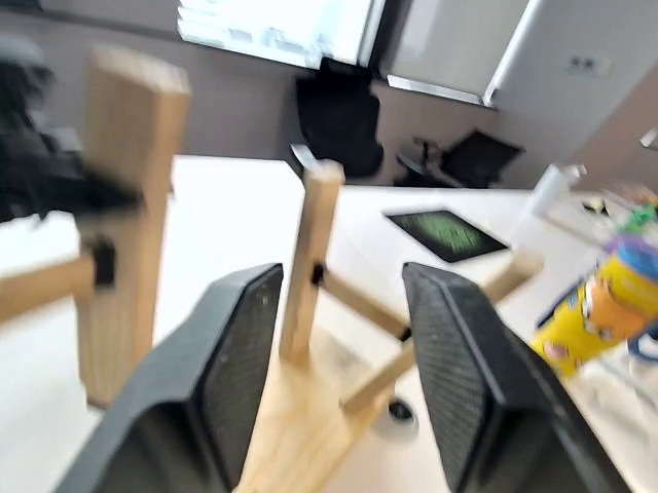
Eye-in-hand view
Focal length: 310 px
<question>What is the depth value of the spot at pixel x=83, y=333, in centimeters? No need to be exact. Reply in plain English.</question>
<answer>Seen from the camera, the spot at pixel x=83, y=333 lies at a depth of 19 cm.</answer>
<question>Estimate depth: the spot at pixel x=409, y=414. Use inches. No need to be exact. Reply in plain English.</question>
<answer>The distance between the lens and the spot at pixel x=409, y=414 is 14 in.</answer>
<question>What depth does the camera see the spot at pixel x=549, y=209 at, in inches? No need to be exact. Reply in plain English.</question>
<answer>The distance from the camera to the spot at pixel x=549, y=209 is 42 in.</answer>
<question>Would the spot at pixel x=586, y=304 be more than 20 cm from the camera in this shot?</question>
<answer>yes</answer>
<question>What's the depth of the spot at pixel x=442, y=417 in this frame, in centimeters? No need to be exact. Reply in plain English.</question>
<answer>Looking through the camera, the spot at pixel x=442, y=417 is about 7 cm away.</answer>
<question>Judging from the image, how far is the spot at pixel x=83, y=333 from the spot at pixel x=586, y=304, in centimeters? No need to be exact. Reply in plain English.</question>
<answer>The vector from the spot at pixel x=83, y=333 to the spot at pixel x=586, y=304 has a length of 53 cm.</answer>
